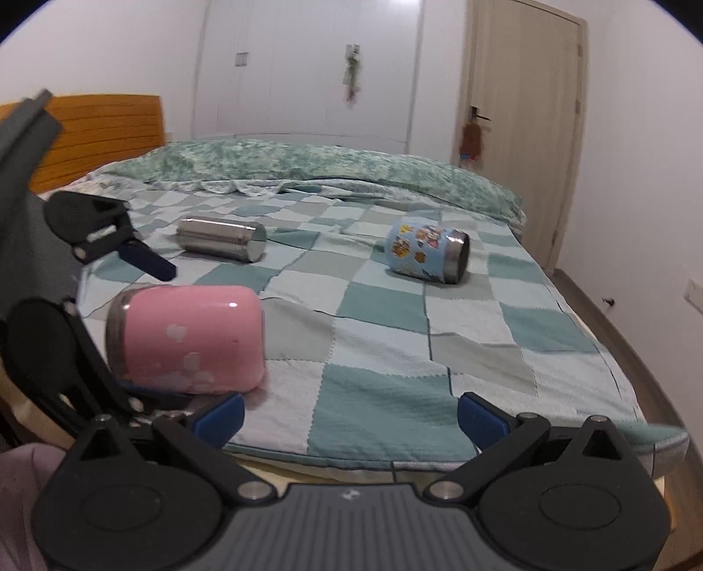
Compute the depth of point (612, 277) in camera coordinates.
Answer:
1.389 m.
At what distance from the camera does point (476, 473) appear?
Answer:
0.061 m.
How far off is point (566, 244) from whoever took this picture?
Answer:
1.953 m.
Point (394, 210) is how far from the camera?
Answer:
0.906 m.
